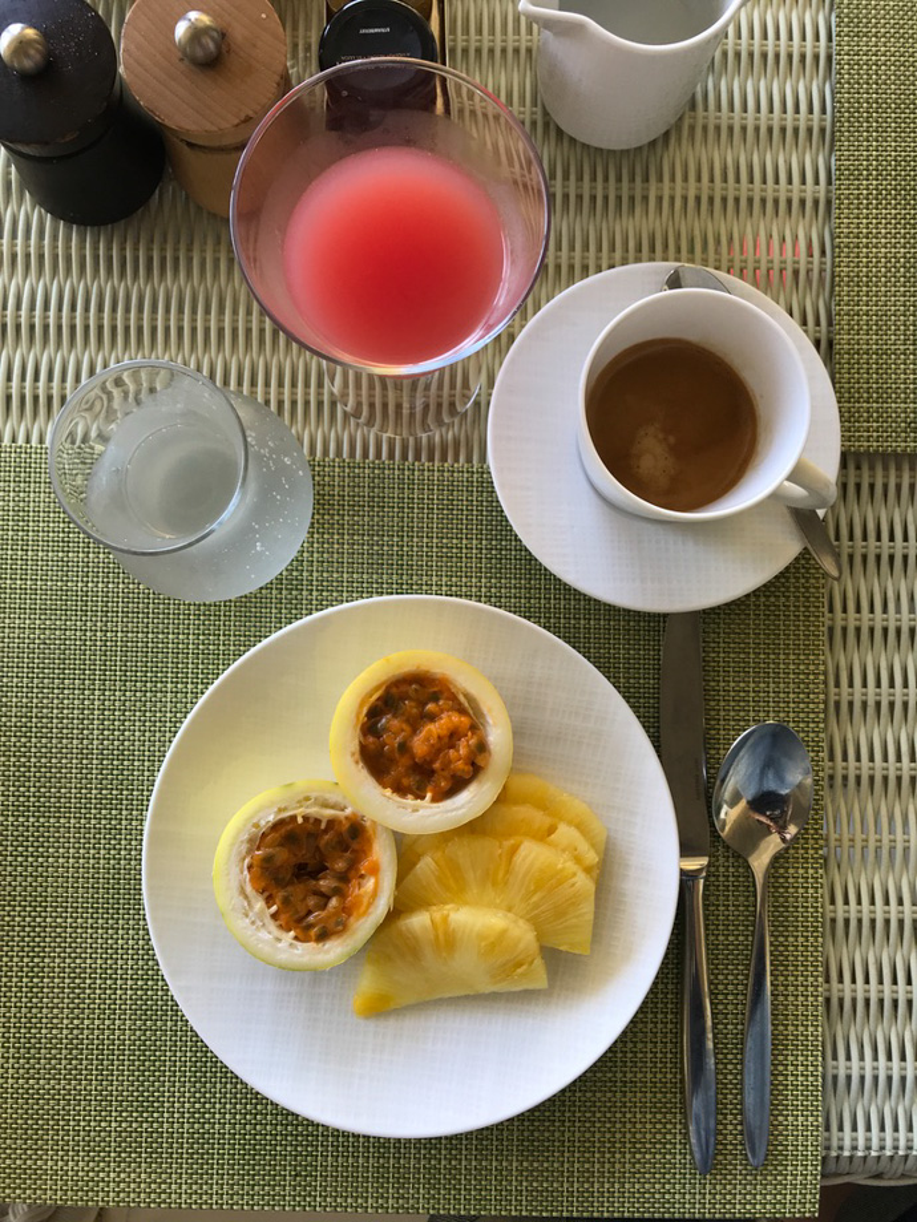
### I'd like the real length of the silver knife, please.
Approximately 221 millimetres

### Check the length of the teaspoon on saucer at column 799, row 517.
Approximately 134 millimetres

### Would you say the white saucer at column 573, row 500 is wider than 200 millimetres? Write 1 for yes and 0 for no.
0

